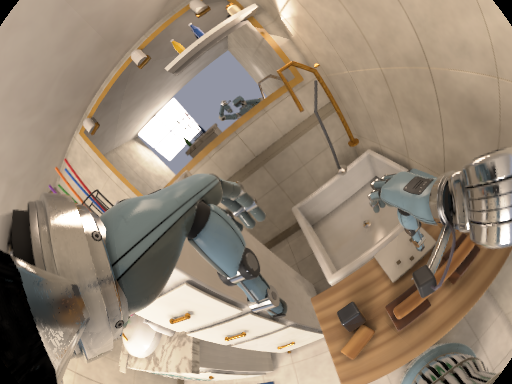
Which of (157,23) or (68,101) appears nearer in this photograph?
(68,101)

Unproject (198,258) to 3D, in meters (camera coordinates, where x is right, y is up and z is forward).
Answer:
(-0.176, -0.203, 0.518)

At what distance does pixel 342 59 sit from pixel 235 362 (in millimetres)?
2006

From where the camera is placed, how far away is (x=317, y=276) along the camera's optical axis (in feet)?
4.68

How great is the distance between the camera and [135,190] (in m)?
1.50

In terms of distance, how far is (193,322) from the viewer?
1.801ft

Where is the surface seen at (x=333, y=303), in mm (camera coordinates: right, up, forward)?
(247, -356, 475)

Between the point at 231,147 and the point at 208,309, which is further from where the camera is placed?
the point at 231,147

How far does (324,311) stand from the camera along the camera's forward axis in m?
0.47

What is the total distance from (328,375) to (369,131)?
180.5 cm

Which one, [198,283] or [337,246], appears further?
[337,246]

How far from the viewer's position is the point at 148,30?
88.4cm

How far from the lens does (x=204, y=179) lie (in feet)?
0.42

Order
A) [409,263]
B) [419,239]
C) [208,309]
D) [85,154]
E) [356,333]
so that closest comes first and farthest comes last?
[419,239] → [356,333] → [409,263] → [208,309] → [85,154]

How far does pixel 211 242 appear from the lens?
10.2 centimetres

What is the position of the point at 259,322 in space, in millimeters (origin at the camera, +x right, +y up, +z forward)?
(14, -512, 596)

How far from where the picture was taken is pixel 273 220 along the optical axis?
6.251ft

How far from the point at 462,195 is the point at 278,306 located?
19.7 centimetres

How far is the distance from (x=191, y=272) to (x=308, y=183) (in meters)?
1.50

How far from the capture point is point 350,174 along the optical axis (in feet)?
4.37

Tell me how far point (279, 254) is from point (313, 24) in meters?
2.05

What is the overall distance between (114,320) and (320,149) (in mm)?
1742

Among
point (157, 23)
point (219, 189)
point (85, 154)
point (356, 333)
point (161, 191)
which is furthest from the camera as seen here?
point (85, 154)
